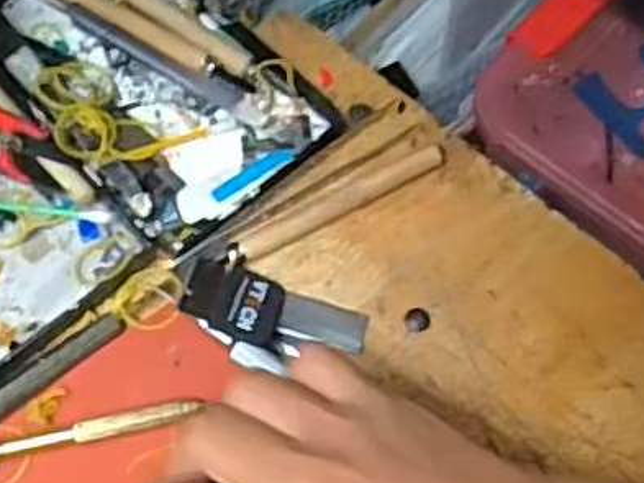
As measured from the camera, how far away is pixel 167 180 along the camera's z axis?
0.426 meters

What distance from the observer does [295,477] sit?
28.7cm

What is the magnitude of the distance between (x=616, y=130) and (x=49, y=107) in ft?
0.917

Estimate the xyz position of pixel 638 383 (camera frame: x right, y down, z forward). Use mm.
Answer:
(129, 58, 386)

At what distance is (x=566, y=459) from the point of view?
37.2cm

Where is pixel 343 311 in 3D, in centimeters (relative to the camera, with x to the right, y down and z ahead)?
(0.9, 3.0, 40.2)

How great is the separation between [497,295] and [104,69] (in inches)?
8.56

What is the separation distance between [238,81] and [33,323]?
5.78 inches

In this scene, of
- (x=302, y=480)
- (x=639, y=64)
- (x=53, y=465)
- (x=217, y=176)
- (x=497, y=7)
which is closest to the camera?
(x=302, y=480)

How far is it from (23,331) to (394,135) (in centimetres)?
18.9

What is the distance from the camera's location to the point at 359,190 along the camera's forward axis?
0.416 m

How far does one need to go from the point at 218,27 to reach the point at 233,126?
0.186ft

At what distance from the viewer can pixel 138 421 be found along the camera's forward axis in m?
0.368

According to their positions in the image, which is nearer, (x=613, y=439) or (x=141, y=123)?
(x=613, y=439)

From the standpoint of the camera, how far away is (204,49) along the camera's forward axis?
445 millimetres

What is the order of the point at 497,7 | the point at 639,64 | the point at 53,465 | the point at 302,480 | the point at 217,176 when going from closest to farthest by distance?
the point at 302,480
the point at 53,465
the point at 217,176
the point at 639,64
the point at 497,7

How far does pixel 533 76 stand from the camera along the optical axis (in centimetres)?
49.3

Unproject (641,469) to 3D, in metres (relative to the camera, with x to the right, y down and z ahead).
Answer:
(0.125, 0.089, 0.368)

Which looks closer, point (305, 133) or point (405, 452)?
point (405, 452)

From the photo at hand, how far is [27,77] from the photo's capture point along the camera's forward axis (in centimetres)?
43.7

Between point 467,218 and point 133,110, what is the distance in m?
0.166

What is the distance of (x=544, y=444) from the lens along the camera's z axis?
375 millimetres

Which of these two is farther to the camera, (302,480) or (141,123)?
(141,123)
